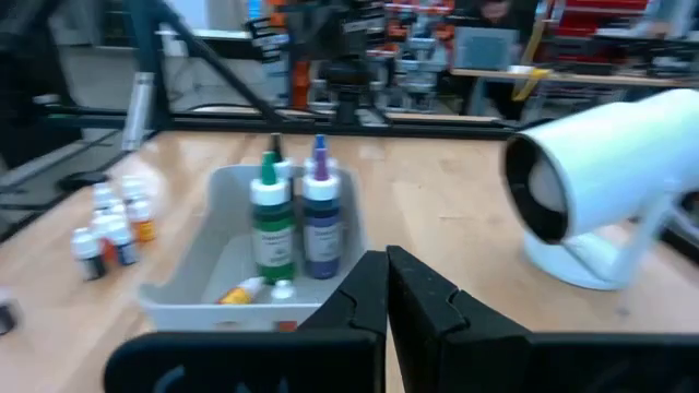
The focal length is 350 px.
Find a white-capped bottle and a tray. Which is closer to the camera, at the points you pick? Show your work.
White-capped bottle: at (85, 247), depth ≈ 30.3 cm
Tray: at (216, 263), depth ≈ 33.7 cm
Compare the depths: 30.3 < 33.7
Closer: white-capped bottle
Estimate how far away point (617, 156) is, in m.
0.28
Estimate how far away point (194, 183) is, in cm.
49.5
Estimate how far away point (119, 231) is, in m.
0.32
